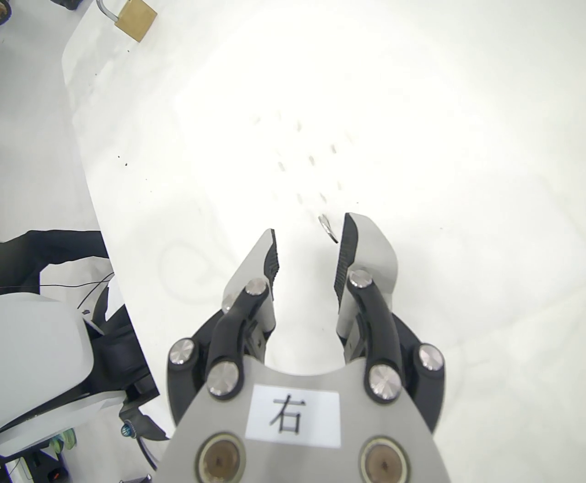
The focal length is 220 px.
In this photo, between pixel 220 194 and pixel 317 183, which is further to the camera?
pixel 220 194

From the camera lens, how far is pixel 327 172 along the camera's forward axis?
0.501 ft

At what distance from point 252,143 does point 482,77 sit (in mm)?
159

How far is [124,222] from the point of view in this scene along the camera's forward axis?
0.265m

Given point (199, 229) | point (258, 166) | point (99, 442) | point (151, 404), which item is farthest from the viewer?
point (99, 442)

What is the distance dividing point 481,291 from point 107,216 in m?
0.405

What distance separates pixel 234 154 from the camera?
7.46 inches

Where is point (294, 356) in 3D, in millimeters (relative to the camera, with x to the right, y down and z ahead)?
(-1, 93, 157)

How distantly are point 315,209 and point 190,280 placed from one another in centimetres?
14.2

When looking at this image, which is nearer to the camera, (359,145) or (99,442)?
(359,145)

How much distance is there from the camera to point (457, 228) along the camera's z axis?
0.119 metres

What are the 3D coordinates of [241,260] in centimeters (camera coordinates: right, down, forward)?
(-4.5, 2.5, 18.1)

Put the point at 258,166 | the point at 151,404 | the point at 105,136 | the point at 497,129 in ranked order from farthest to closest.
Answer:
the point at 151,404
the point at 105,136
the point at 258,166
the point at 497,129

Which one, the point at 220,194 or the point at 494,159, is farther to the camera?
the point at 220,194

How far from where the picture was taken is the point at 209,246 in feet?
0.649

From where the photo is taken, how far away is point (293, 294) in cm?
15.9

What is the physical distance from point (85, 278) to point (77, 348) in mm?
1659

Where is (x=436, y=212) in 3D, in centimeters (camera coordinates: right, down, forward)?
(8.1, -1.0, 12.4)

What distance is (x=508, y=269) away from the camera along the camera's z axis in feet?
0.356

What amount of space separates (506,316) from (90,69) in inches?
23.67

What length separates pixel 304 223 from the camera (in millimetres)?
158

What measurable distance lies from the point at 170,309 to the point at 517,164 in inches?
11.69

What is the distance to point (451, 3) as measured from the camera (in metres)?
0.123
